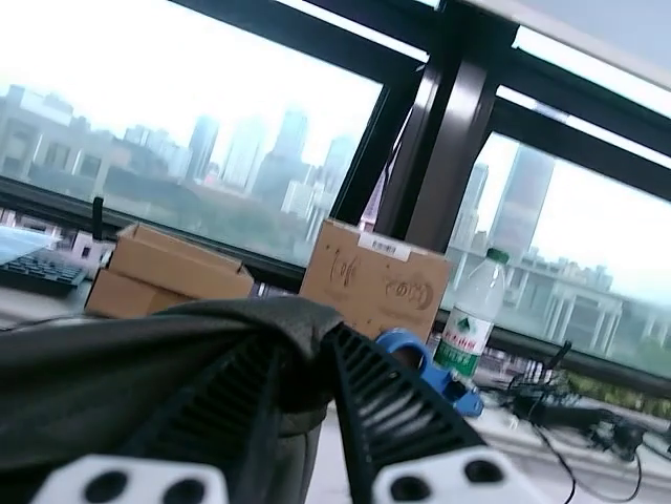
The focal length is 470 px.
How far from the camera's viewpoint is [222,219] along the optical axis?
0.811 m

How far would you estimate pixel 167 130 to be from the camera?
2.544 feet

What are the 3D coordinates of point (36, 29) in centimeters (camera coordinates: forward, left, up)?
(72.1, 44.6, 32.7)

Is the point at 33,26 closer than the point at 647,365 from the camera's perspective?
Yes

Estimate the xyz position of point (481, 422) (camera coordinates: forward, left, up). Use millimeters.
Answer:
(640, -203, -237)

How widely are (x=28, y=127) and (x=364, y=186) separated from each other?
530 millimetres

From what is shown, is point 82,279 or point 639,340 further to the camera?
point 639,340

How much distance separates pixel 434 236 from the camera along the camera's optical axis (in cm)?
68.2

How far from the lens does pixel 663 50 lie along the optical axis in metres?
0.584

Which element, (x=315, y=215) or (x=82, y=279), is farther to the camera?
(x=315, y=215)

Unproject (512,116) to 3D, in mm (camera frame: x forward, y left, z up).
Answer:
(797, -304, 216)

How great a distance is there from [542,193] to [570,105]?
18.6 centimetres

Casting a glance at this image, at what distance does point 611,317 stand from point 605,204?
0.234 meters

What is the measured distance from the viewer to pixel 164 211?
2.602 feet

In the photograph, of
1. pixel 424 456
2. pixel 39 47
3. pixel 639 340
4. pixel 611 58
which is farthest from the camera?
pixel 639 340

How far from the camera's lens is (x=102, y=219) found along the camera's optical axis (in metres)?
0.702

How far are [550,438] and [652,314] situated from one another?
505 mm

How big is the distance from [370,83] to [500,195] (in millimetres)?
311

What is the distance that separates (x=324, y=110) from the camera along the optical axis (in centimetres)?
80.0

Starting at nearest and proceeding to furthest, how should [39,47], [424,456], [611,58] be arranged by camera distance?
[424,456] < [611,58] < [39,47]

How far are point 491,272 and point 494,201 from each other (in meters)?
0.233

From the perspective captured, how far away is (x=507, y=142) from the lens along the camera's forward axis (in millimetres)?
858

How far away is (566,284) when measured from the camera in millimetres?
942
